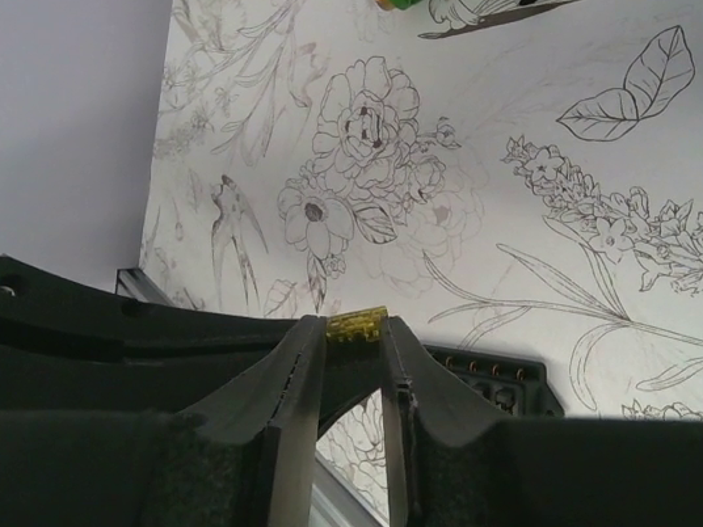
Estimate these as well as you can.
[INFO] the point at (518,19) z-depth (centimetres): 29
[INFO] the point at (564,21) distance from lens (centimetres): 27
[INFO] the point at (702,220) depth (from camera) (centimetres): 23
